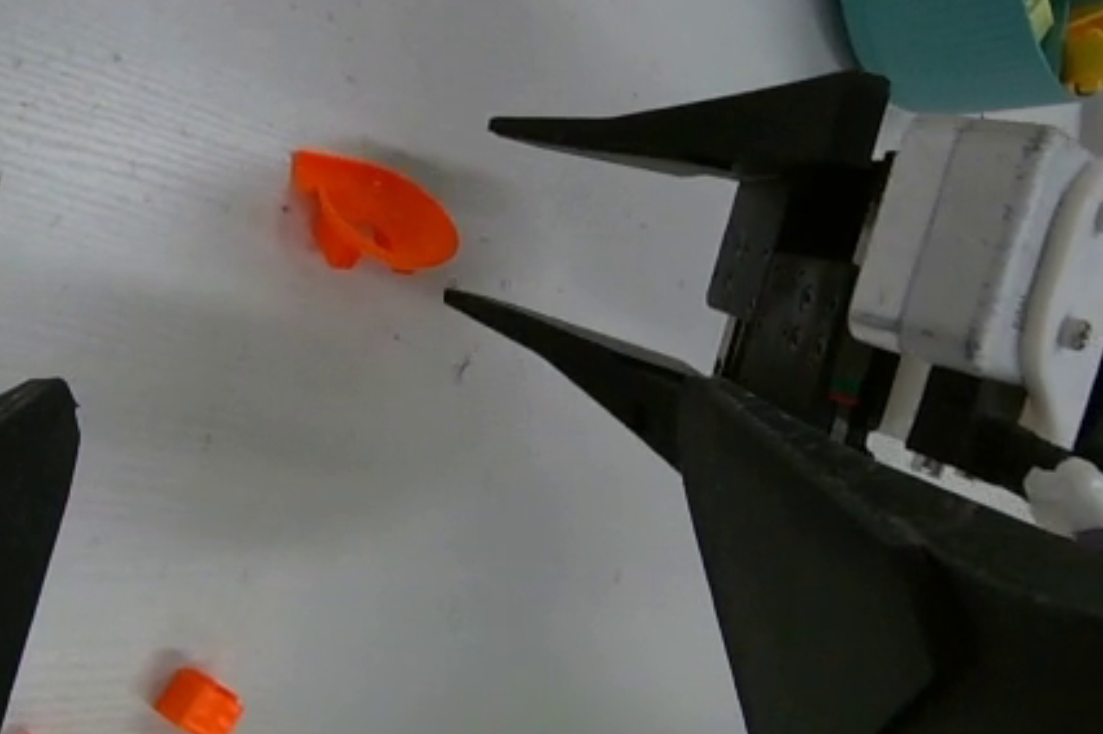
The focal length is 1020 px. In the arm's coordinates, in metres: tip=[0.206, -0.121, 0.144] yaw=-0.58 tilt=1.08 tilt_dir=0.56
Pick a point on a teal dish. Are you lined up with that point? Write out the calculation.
Teal dish: pixel (935, 16)
Going straight down, the gripper lands at: (43, 372)
Gap right in the picture ≈ 0.378 m
Gap up in the picture ≈ 0.151 m
Picture right, in the arm's axes = (cos(yaw), sin(yaw)) = (cos(-0.58), sin(-0.58)) = (0.836, -0.548)
Picture up, in the arm's axes = (-sin(yaw), cos(yaw)) = (0.548, 0.836)
Move = gap right × picture right + gap up × picture up = 0.378 × (0.836, -0.548) + 0.151 × (0.548, 0.836) = (0.399, -0.081) m
Target = tip + move = (0.206, -0.121) + (0.399, -0.081) = (0.605, -0.202) m
Distance to move = √(0.399² + (-0.081)²) = 0.407 m
Lined up (within 0.02 m)? 0.407 ≥ 0.02, so no
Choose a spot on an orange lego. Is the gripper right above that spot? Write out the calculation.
Orange lego: pixel (198, 704)
Going straight down, the gripper lands at: (43, 372)
Gap right in the picture ≈ 0.039 m
Gap up in the picture ≈ -0.090 m
Picture right, in the arm's axes = (cos(yaw), sin(yaw)) = (cos(-0.58), sin(-0.58)) = (0.836, -0.548)
Picture up, in the arm's axes = (-sin(yaw), cos(yaw)) = (0.548, 0.836)
Move = gap right × picture right + gap up × picture up = 0.039 × (0.836, -0.548) + (-0.090) × (0.548, 0.836) = (-0.017, -0.097) m
Target = tip + move = (0.206, -0.121) + (-0.017, -0.097) = (0.189, -0.218) m
Distance to move = √((-0.017)² + (-0.097)²) = 0.098 m
Lined up (within 0.02 m)? 0.098 ≥ 0.02, so no
